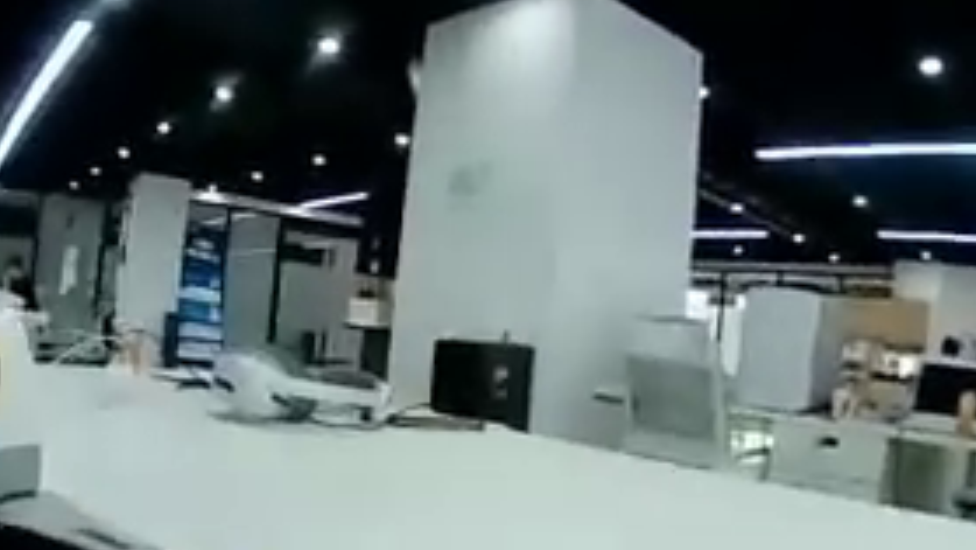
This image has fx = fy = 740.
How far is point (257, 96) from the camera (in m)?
4.716
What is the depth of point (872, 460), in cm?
204.7
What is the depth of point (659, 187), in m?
3.321
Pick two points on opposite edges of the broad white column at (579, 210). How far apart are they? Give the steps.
True size ≈ 136.7 cm
Opposite edges: (406, 190), (691, 224)
Size in pixels = √((691 − 406)² + (224 − 190)²) = 287 px
